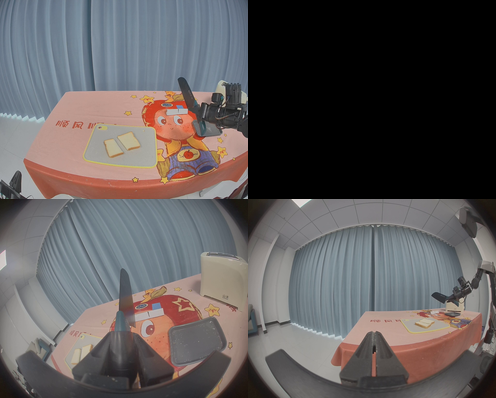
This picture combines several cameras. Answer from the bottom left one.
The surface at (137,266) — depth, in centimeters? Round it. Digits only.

81

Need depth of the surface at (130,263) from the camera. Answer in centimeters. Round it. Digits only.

81

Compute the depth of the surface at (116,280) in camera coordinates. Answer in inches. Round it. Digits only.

38

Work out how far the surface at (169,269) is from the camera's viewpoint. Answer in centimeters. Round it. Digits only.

74

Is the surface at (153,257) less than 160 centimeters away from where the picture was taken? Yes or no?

yes

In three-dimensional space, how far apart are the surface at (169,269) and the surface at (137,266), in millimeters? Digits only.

440

